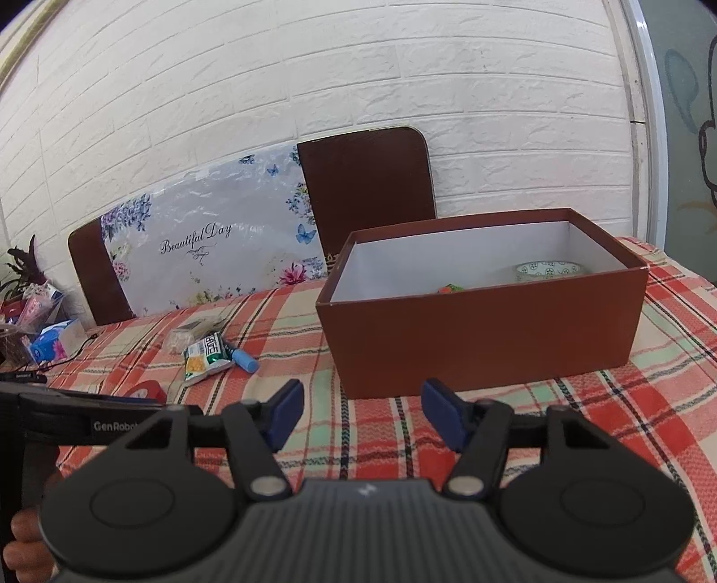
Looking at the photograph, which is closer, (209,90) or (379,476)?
(379,476)

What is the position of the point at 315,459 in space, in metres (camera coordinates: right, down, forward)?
(-0.040, 0.115, 0.237)

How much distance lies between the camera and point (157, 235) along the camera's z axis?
544mm

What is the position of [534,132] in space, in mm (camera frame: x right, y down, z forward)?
(300, -321, 484)

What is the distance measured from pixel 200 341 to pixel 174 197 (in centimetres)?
31.0

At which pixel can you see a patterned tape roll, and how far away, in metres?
[547,270], 0.360 metres

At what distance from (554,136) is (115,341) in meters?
0.919

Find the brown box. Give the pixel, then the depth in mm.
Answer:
(484,341), 245 mm

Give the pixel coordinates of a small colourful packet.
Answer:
(451, 288)

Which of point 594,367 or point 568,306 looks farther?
point 594,367

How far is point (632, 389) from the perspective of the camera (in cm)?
21.6

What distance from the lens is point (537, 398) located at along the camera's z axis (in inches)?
9.64

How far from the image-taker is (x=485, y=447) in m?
0.069

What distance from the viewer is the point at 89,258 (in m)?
0.563

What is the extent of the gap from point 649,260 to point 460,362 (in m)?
0.418

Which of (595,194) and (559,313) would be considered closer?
(559,313)

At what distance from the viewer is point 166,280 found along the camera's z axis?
58.5 centimetres

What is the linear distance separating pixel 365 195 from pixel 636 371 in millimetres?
457

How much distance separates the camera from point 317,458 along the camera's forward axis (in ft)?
0.779

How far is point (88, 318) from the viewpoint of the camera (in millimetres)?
641
